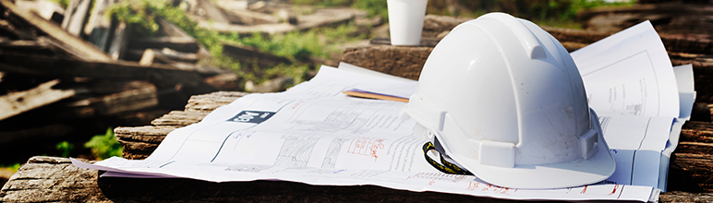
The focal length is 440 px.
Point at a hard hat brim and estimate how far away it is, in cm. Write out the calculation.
Location: (548, 172)
Edges: (450, 155), (614, 162)
Apparent size = √((614 - 450)² + (162 - 155)²) = 164 px
Real size ≈ 18.8 cm
Distance from the camera = focal length · real size / apparent size = 440 · 18.8 / 164 = 50.4 cm
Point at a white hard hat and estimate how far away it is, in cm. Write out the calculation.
Location: (510, 107)
Edges: (432, 52), (610, 175)
Apparent size = √((610 - 432)² + (175 - 52)²) = 216 px
Real size ≈ 24.9 cm
Distance from the camera = focal length · real size / apparent size = 440 · 24.9 / 216 = 50.7 cm
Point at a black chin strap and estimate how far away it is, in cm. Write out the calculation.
Location: (445, 162)
Edges: (423, 149), (472, 173)
Apparent size = √((472 - 423)² + (173 - 149)²) = 55 px
Real size ≈ 6.9 cm
Distance from the camera = focal length · real size / apparent size = 440 · 6.9 / 55 = 55.2 cm
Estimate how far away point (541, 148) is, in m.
0.508
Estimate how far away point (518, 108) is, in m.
0.495
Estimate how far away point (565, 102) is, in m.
0.506
